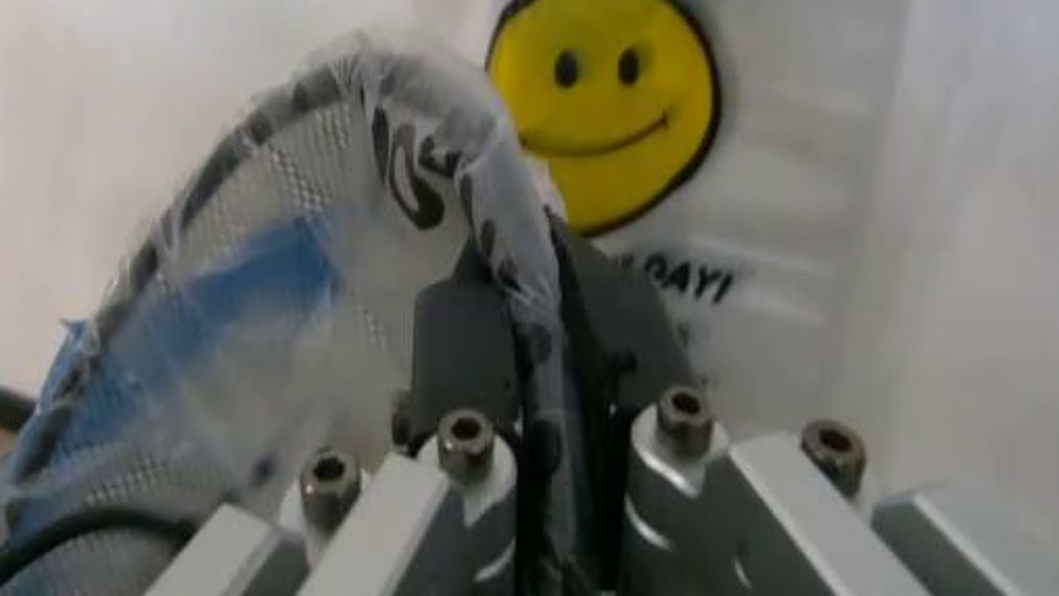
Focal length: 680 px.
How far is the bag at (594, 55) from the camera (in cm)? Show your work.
Actual span ~ 25.8 cm
Endpoints: (425, 26), (886, 107)
Apparent span = sqrt((886 - 425)**2 + (107 - 26)**2) = 468 px
Depth = focal length * actual span / apparent span = 680 * 25.8 / 468 = 37.5 cm
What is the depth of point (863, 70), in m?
0.336
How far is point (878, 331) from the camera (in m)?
0.404
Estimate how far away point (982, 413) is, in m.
0.394
